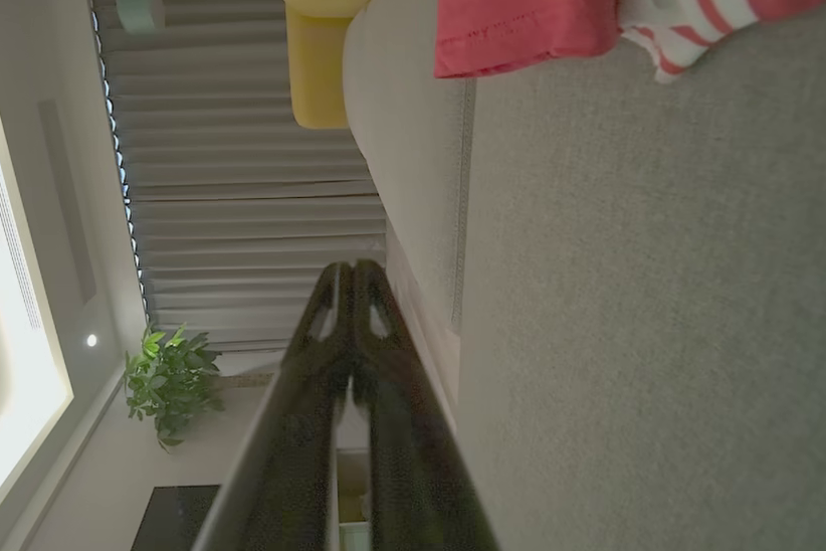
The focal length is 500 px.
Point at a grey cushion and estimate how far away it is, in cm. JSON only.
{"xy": [724, 386], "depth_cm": 14.0}
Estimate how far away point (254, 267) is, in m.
4.04
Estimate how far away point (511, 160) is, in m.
0.29
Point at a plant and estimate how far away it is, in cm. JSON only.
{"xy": [170, 371], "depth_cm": 337.7}
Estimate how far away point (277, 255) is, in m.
4.01
